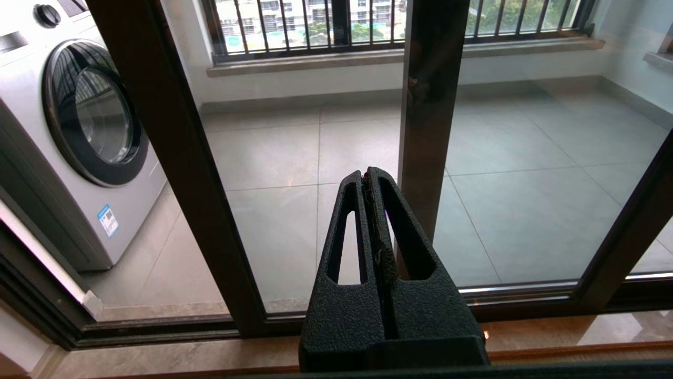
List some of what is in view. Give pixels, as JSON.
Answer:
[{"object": "floor track", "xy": [525, 302]}]

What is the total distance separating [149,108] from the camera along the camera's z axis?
48.3 centimetres

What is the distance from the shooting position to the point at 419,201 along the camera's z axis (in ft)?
2.045

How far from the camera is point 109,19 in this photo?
0.409 metres
